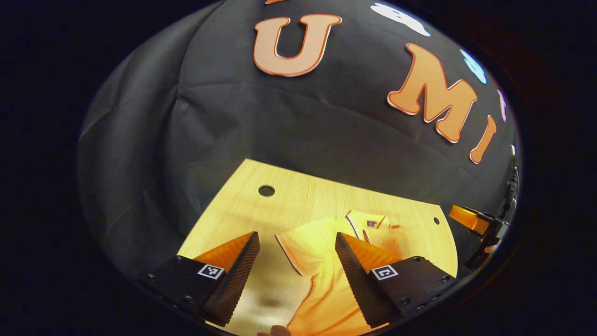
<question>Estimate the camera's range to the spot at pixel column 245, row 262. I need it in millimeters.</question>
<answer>It's roughly 97 millimetres from the lens.</answer>
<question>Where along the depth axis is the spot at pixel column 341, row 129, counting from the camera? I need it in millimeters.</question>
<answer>466 millimetres, roughly.</answer>
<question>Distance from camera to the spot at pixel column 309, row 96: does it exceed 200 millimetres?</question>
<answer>yes</answer>
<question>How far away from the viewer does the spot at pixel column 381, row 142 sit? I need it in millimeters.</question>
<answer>Around 462 millimetres.</answer>
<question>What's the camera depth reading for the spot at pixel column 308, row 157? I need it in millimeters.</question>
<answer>Depth: 567 millimetres.</answer>
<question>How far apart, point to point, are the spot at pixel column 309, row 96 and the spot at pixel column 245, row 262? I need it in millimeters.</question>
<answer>Close to 481 millimetres.</answer>
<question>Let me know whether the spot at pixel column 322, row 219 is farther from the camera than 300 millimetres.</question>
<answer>yes</answer>
